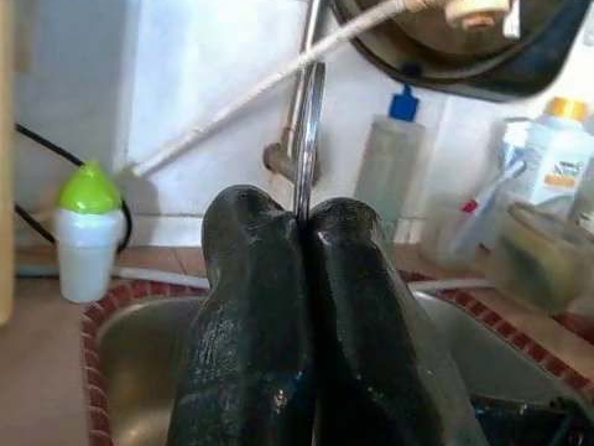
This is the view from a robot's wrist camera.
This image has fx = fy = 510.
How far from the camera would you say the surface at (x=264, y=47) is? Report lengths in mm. 496 millimetres
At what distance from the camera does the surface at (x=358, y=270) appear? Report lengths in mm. 74 millimetres
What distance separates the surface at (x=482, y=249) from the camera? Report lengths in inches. 25.4 inches
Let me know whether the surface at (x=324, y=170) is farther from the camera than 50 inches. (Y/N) N
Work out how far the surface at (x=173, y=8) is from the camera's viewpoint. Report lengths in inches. 17.5 inches
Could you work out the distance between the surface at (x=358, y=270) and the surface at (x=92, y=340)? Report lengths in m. 0.347 metres
